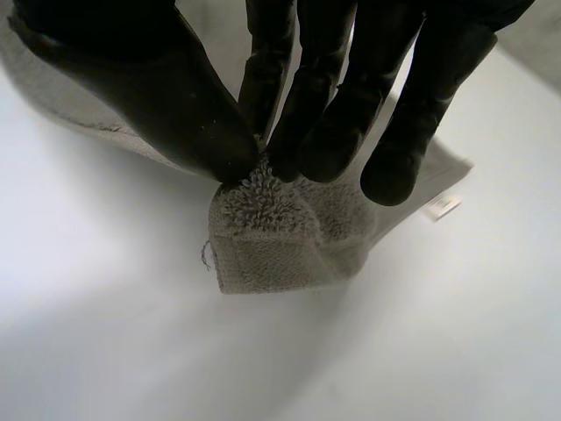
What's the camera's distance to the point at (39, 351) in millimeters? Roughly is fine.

I'd estimate 210 mm.

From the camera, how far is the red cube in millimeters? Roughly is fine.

I don't see a red cube.

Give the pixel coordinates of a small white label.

(440, 206)

